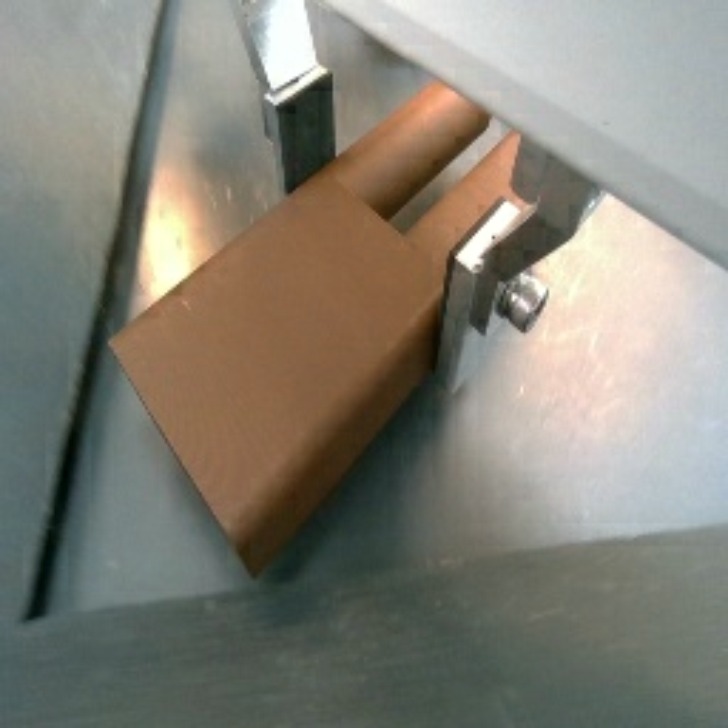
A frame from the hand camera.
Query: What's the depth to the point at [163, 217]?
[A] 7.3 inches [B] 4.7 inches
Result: [A] 7.3 inches
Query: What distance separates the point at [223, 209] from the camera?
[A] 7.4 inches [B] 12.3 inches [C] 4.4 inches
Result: [A] 7.4 inches
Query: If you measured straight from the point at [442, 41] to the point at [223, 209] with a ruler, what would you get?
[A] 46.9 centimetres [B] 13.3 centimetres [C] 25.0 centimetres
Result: [B] 13.3 centimetres
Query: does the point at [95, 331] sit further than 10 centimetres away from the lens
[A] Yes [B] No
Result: [A] Yes
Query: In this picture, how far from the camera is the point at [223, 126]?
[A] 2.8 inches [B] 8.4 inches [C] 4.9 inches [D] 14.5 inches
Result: [B] 8.4 inches
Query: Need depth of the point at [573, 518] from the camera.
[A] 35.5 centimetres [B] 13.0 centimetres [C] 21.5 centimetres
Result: [B] 13.0 centimetres
